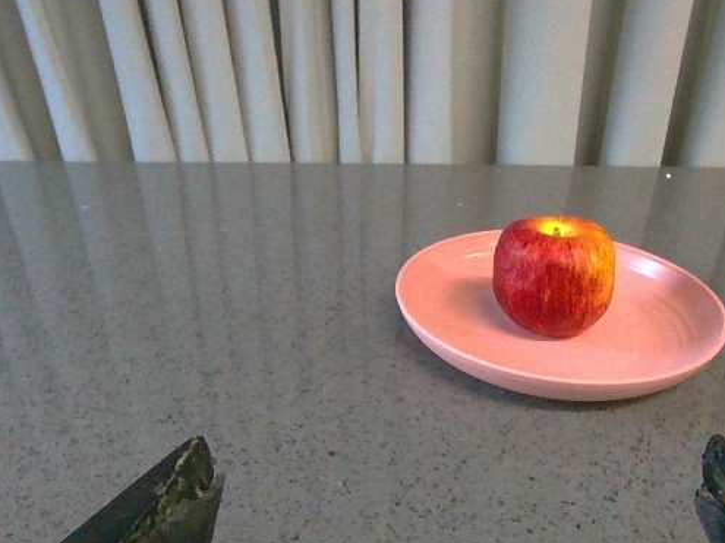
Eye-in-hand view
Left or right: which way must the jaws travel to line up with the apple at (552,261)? right
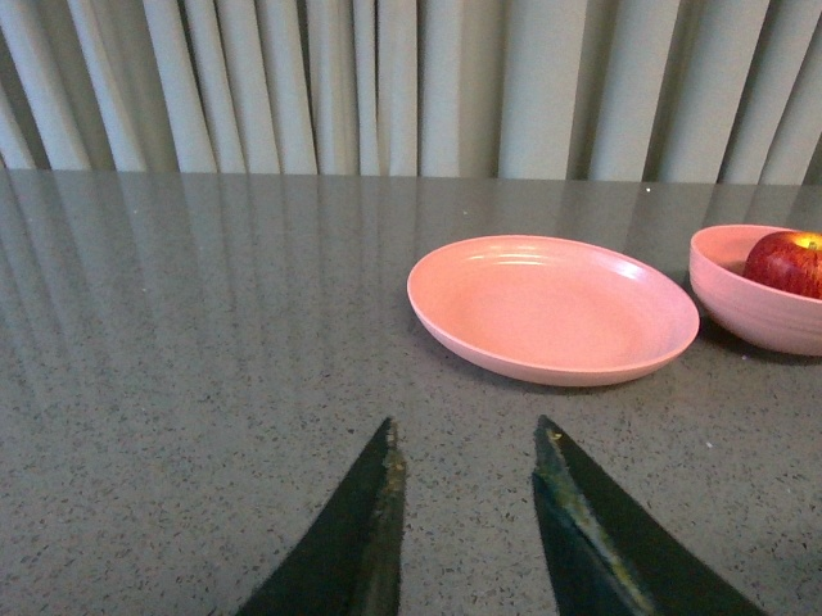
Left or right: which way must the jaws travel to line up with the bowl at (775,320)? right
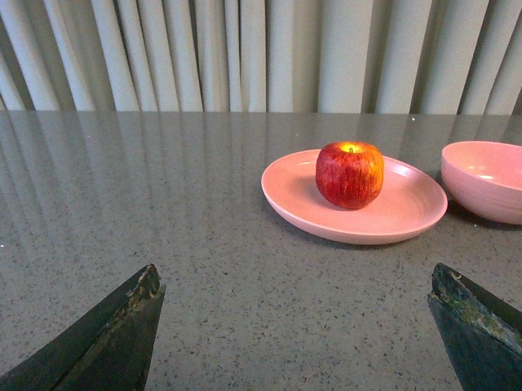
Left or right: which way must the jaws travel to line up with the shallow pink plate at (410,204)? right
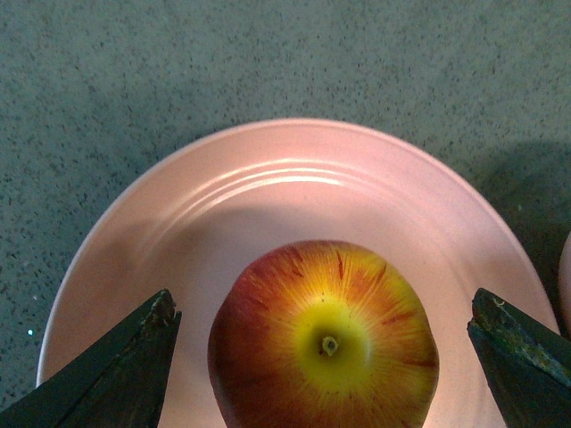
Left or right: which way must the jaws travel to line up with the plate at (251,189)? left
